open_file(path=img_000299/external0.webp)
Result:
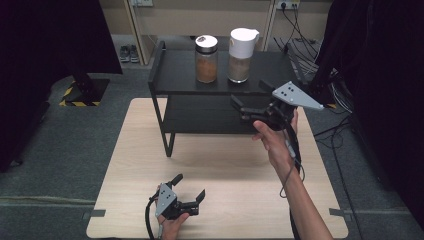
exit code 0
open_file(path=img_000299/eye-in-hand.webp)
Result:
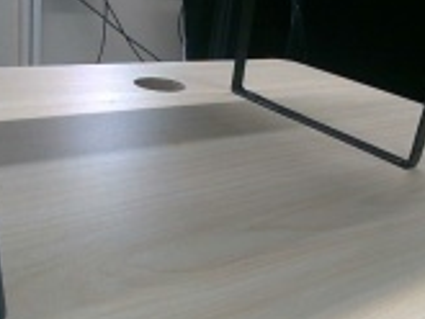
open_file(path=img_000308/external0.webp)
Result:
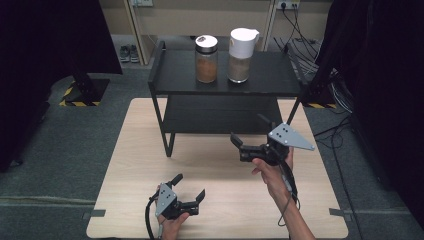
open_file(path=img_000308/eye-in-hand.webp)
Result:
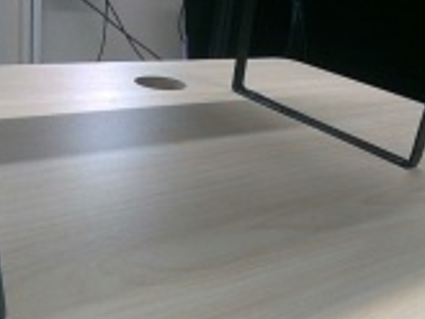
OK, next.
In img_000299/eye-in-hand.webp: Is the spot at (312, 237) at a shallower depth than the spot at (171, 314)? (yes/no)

No

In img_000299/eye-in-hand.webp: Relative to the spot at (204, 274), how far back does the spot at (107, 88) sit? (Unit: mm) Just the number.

316

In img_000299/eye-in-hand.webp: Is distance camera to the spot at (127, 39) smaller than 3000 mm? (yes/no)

Yes

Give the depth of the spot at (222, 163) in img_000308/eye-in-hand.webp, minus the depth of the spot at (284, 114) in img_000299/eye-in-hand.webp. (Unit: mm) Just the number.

-156

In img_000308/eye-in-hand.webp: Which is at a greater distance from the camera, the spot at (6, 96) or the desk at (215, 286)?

spot at (6, 96)

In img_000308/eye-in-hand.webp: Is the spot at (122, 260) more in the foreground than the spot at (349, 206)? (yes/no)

Yes

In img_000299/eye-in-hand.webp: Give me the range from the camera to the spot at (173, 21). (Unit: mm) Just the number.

1940

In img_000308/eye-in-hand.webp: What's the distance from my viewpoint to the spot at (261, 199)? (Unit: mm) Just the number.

375

